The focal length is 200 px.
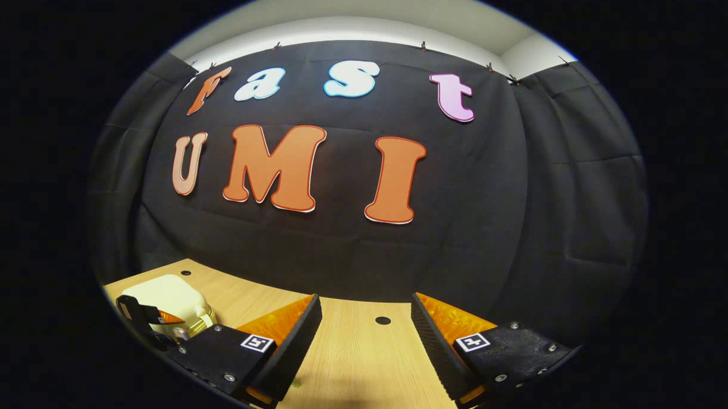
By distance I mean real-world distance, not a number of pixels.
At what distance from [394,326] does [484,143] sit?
0.784m

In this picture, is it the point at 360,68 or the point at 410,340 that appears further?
the point at 360,68

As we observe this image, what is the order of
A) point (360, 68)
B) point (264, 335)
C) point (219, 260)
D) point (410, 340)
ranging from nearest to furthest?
1. point (264, 335)
2. point (410, 340)
3. point (360, 68)
4. point (219, 260)

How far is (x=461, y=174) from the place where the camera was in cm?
57.6

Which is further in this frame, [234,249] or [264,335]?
[234,249]

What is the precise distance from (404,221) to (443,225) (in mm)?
138

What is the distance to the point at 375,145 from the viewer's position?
1.832 feet

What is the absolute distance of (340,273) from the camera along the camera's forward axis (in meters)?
0.616

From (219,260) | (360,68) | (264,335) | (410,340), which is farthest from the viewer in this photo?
(219,260)

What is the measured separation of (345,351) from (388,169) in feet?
1.999

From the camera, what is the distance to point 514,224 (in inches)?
23.05

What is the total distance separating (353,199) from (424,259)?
0.336 metres

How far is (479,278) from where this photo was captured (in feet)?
2.010

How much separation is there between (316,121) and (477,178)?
1.908ft

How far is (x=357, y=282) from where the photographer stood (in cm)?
62.6

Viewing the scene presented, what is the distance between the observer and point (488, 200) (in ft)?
1.908

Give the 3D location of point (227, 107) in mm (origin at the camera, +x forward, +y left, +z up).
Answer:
(535, 557, 457)

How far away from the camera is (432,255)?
60.9cm

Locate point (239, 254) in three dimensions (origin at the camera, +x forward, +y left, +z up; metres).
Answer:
(0.593, 0.474, -0.208)

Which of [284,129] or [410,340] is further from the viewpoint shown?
[284,129]

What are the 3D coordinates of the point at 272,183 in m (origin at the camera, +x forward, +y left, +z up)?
(0.556, 0.289, 0.076)

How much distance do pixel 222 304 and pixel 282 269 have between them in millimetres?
283

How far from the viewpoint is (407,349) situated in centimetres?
38.2
